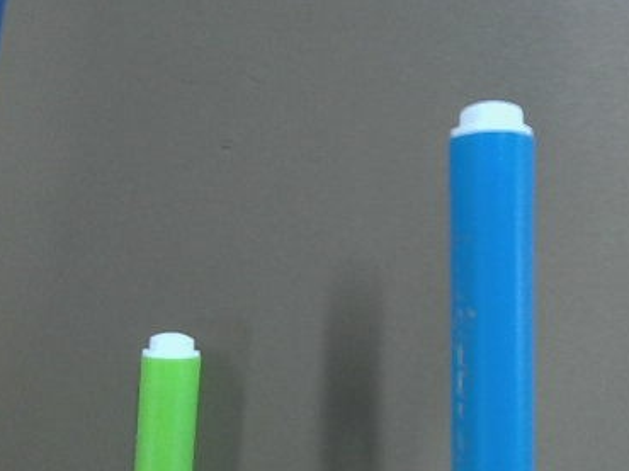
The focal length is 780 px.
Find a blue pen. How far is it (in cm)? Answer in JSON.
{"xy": [493, 140], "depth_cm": 13.4}
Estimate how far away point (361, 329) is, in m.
0.226
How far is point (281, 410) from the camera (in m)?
0.225
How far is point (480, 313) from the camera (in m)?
0.135
